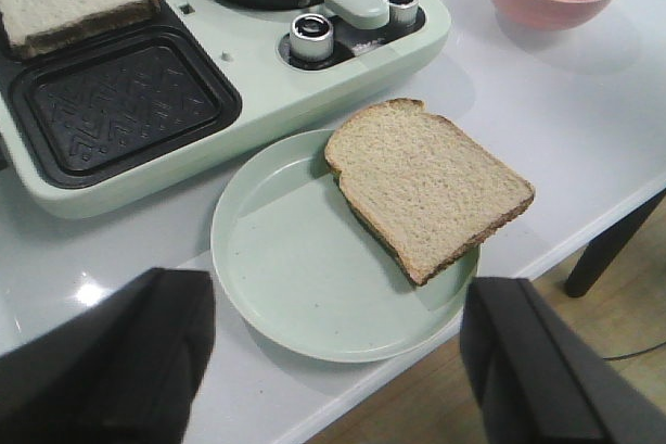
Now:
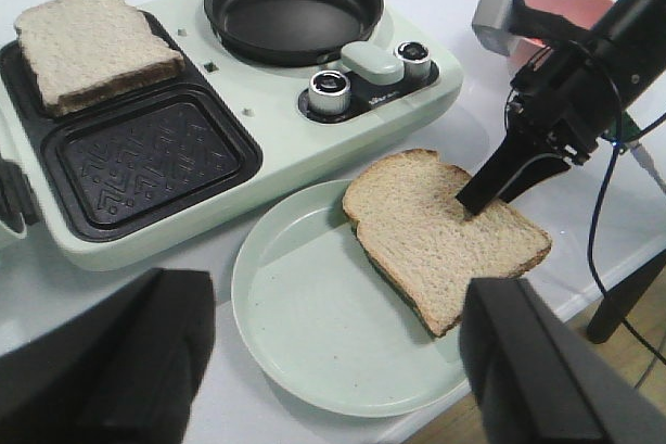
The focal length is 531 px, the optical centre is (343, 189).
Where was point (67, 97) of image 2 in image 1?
[35, 37]
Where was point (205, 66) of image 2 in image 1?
[181, 8]
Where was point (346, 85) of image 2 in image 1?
[329, 29]
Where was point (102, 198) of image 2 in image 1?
[74, 144]
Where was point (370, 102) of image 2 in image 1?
[354, 49]
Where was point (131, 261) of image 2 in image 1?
[107, 209]
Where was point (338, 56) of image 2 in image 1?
[322, 0]
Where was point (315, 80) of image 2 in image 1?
[296, 24]
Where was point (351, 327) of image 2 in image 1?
[333, 276]
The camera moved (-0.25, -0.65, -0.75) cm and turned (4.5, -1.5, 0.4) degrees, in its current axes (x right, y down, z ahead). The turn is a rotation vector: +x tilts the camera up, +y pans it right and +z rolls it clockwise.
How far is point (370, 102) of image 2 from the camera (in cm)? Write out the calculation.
Match in image 1: (354, 49)
Lens distortion: small
Corrected for the turn = (354, 49) rotated by (-4.5, 1.5, -0.4) degrees = (367, 93)
Disparity in y = 93 - 102 = -9 px, too small to triangulate
Depth ≈ 43.7 cm
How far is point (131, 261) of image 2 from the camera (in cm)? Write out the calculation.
Match in image 1: (107, 209)
Lens distortion: small
Corrected for the turn = (107, 209) rotated by (-4.5, 1.5, -0.4) degrees = (122, 252)
Disparity in x = 122 - 131 = -9 px, too small to triangulate
Depth ≈ 36.0 cm
